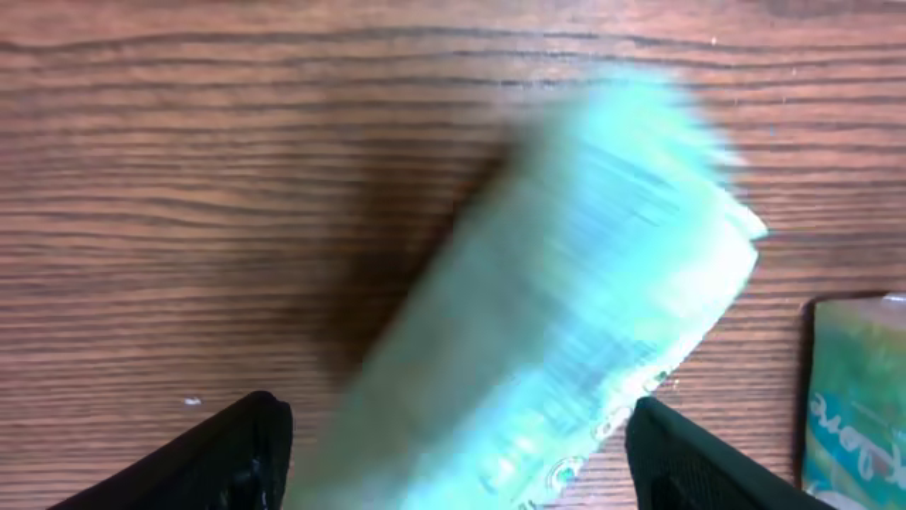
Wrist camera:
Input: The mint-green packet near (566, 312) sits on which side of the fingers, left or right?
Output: right
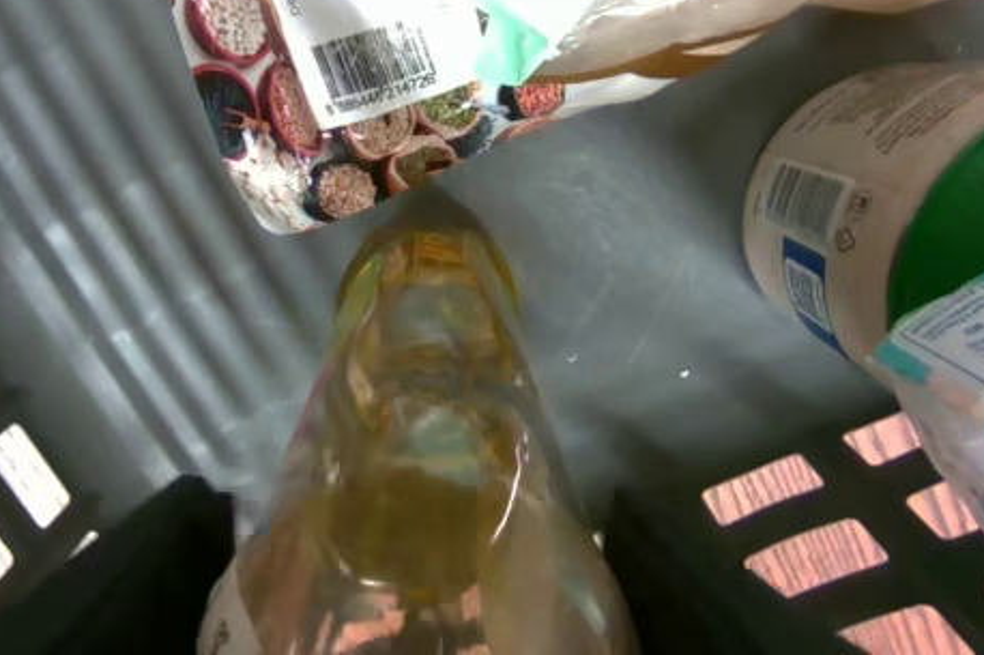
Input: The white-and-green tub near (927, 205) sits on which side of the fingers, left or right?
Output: right
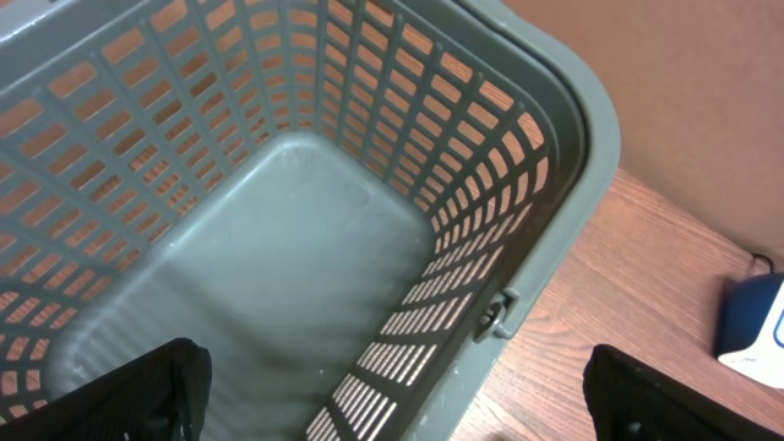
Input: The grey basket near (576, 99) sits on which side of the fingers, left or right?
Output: right
